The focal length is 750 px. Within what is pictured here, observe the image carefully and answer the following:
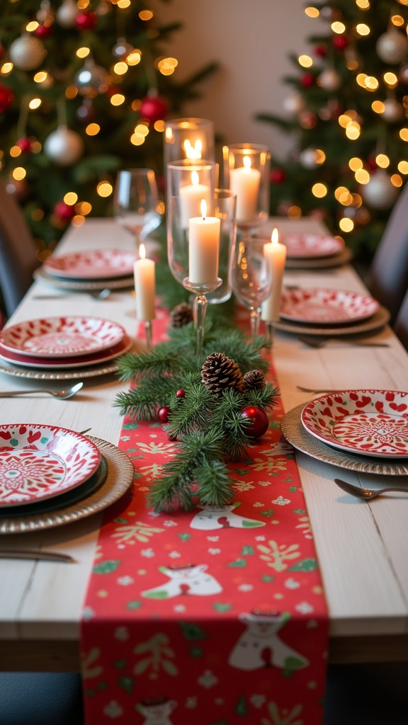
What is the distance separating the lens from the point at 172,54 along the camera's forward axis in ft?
12.2

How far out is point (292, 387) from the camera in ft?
4.24

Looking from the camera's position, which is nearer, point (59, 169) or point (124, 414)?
point (124, 414)

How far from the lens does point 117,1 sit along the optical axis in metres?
3.25

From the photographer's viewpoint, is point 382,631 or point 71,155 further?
point 71,155

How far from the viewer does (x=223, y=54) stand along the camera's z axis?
12.2ft

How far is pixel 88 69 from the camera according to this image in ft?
9.57

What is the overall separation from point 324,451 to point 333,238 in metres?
1.26

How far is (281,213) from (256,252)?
7.61 ft

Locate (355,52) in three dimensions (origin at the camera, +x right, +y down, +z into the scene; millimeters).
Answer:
(692, -1418, 3412)

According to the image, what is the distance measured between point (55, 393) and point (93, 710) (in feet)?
1.97

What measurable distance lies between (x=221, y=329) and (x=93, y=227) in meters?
1.14

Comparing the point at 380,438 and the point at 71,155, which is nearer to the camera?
the point at 380,438

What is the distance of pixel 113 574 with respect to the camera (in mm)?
784

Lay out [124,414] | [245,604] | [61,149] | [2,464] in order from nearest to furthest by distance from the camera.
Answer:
[245,604]
[2,464]
[124,414]
[61,149]

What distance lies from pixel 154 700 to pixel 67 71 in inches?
118

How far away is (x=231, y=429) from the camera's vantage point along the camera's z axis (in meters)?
1.04

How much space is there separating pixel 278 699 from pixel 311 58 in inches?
137

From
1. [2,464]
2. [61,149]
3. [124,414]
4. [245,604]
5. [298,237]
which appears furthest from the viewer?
[61,149]

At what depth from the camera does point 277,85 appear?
3.78 metres

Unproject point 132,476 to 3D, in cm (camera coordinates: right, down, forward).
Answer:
(-9, 15, 95)

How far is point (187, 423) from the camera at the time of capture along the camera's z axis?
1.05 meters

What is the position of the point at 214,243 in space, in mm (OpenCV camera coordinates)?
(17, -186, 1162)
